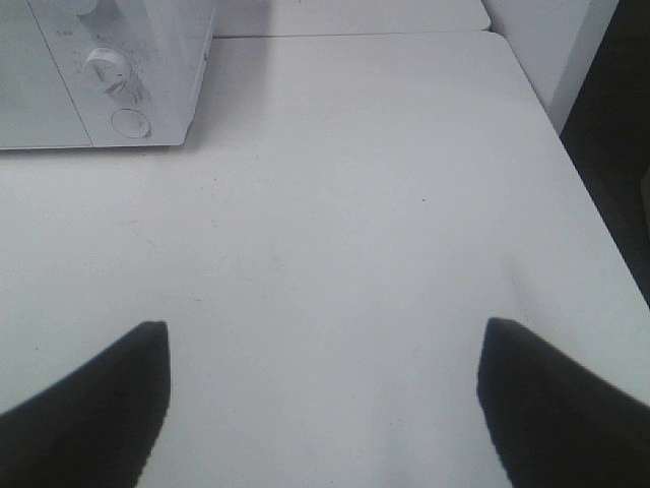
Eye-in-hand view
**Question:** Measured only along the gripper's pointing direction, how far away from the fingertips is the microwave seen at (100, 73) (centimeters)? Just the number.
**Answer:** 35.9

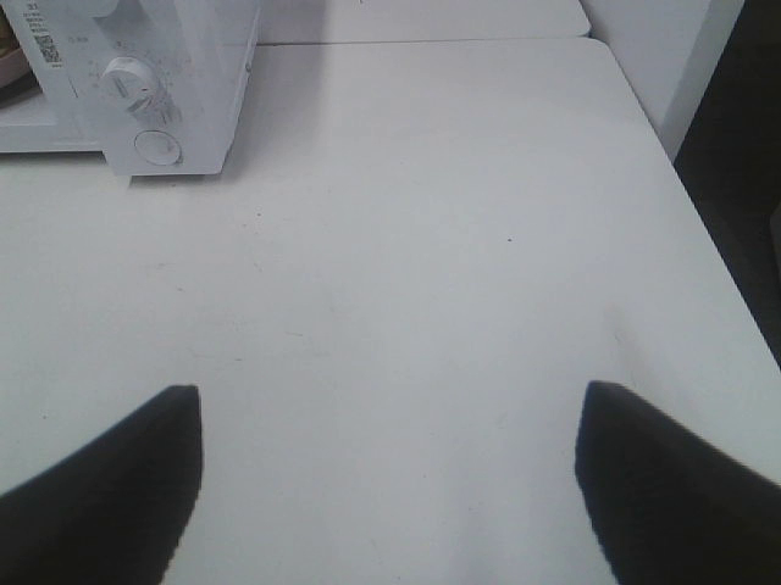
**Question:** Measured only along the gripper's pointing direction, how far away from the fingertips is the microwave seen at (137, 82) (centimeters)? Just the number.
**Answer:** 35.9

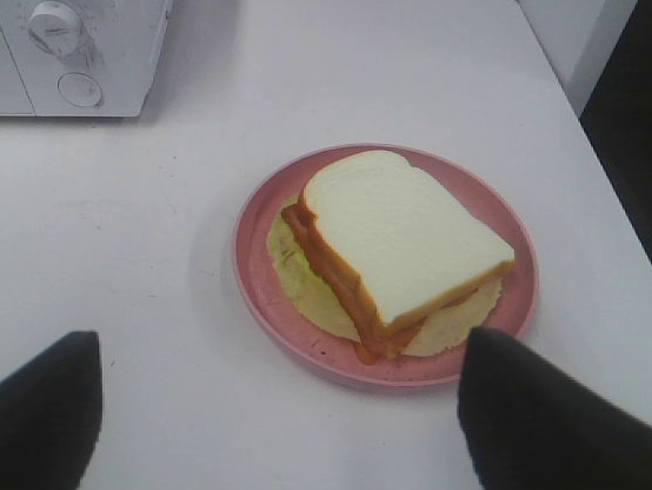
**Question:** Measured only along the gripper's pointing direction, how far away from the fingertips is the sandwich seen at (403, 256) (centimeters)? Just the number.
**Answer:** 23.9

